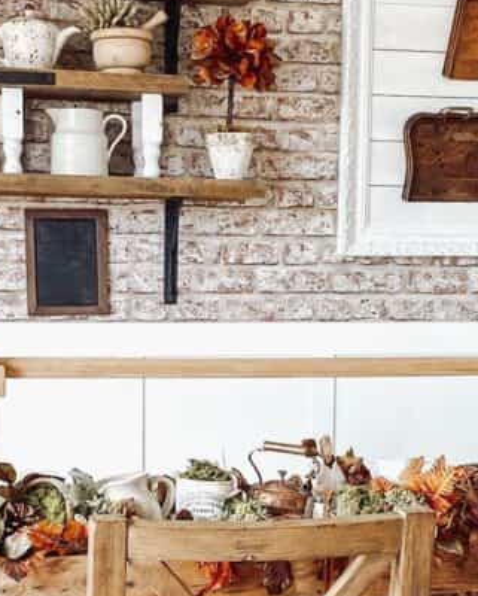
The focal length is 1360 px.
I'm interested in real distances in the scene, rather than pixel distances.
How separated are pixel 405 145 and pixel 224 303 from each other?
581 mm

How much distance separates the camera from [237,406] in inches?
127

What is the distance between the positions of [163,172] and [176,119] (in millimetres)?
124

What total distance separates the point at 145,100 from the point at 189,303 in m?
0.49

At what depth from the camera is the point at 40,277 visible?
3139 mm

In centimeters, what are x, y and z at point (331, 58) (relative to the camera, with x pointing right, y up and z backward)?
(22, 56, -333)

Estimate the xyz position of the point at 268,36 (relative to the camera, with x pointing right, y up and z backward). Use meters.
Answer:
(0.07, 0.61, -3.28)

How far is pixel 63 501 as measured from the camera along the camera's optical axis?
6.69 ft

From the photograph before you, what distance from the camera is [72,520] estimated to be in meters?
2.02

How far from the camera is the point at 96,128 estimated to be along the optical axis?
3.05 metres

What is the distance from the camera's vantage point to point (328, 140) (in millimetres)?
3328

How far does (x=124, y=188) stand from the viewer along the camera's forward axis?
301 cm

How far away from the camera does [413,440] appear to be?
3319 millimetres

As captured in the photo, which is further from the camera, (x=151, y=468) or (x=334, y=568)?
(x=151, y=468)

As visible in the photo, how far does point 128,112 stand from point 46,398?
2.23 feet

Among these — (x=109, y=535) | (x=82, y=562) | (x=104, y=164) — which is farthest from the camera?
(x=104, y=164)

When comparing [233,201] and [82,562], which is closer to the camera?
[82,562]

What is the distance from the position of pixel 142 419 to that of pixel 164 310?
262mm

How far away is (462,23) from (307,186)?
21.2 inches

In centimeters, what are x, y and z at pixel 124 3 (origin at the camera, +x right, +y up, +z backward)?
(-25, 63, -305)

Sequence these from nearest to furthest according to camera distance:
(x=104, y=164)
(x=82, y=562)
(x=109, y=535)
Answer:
(x=109, y=535) < (x=82, y=562) < (x=104, y=164)

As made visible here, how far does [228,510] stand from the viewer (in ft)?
6.82

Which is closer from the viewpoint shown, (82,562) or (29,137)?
(82,562)
